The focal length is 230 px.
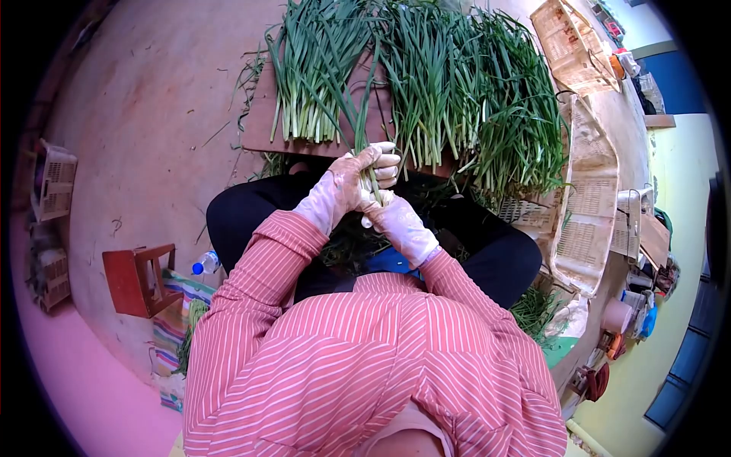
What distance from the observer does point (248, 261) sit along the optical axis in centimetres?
28.0

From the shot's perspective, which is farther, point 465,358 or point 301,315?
point 301,315

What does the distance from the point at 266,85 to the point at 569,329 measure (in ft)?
6.317

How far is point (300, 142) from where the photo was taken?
397 millimetres

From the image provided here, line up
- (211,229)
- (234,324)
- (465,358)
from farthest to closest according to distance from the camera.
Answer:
(211,229), (234,324), (465,358)

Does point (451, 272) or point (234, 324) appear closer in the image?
point (234, 324)

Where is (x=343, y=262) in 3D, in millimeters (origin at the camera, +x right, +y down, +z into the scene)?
(-78, 96, 715)

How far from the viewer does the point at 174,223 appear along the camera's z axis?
70.4cm

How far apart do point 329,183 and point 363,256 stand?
1.332ft

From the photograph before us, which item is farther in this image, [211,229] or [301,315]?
[211,229]

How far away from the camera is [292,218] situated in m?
0.309

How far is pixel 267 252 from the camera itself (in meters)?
0.288

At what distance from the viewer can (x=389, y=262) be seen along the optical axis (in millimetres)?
592

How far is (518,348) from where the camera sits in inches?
8.82

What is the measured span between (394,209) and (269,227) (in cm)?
18.5

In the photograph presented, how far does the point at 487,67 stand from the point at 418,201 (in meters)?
0.476

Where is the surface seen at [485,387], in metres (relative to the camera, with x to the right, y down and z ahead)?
(0.103, 0.136, 0.152)

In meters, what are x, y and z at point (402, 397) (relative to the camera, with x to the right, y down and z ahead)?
(0.025, 0.123, 0.140)

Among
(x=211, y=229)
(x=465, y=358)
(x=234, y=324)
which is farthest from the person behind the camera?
(x=211, y=229)

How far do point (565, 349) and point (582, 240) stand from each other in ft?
2.527

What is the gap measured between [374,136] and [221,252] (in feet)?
1.119

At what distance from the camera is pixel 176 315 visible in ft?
2.416

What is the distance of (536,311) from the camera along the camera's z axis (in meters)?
0.926
